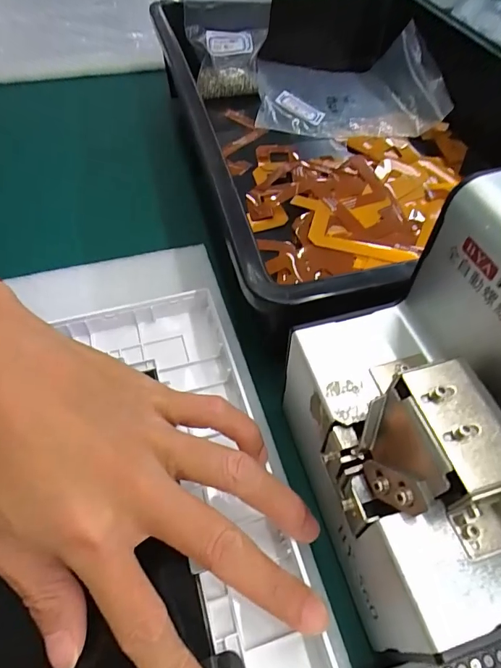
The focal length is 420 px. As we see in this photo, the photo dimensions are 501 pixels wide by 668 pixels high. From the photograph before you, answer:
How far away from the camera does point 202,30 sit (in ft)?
1.478

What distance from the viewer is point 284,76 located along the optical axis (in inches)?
18.79

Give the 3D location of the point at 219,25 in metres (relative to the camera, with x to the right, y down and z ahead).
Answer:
(-0.033, -0.330, 0.452)

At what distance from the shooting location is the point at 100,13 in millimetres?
556

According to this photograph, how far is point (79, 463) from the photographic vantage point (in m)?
0.153

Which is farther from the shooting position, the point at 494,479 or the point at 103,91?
the point at 103,91

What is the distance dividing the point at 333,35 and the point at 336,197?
332 mm

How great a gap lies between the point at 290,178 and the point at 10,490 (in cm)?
32.7

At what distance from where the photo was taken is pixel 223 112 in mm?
463

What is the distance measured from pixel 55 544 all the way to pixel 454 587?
13.2 centimetres

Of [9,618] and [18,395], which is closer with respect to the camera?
[18,395]

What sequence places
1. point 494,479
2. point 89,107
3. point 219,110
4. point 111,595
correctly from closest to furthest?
point 494,479, point 111,595, point 219,110, point 89,107

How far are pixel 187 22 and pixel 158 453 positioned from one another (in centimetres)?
45.9

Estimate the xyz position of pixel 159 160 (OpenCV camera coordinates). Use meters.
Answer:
(-0.123, -0.234, 0.571)

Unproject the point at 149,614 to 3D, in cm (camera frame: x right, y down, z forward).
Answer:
(-3.7, 10.4, 15.7)

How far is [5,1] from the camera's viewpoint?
23.66 inches

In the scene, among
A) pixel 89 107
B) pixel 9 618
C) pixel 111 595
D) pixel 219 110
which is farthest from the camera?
pixel 89 107

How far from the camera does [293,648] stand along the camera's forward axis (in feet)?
0.580

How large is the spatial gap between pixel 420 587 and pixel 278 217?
279 mm

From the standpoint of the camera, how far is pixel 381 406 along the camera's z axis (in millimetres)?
155

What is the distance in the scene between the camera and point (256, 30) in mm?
472

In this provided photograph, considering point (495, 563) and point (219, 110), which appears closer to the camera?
point (495, 563)
